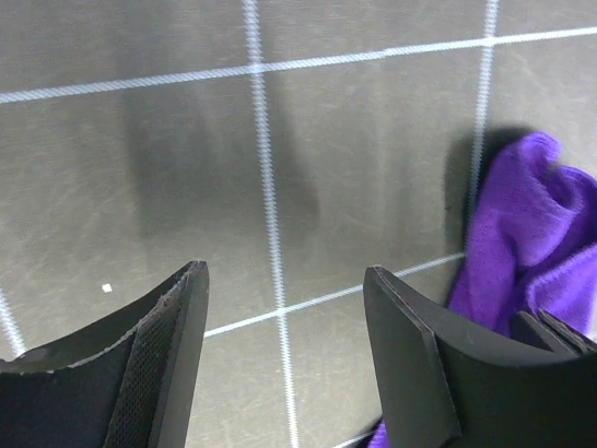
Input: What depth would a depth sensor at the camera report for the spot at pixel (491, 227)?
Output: 209 millimetres
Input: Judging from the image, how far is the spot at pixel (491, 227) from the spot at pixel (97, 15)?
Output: 187 millimetres
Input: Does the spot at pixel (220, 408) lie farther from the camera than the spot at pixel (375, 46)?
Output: Yes
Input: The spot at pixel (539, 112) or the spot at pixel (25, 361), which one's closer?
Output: The spot at pixel (25, 361)
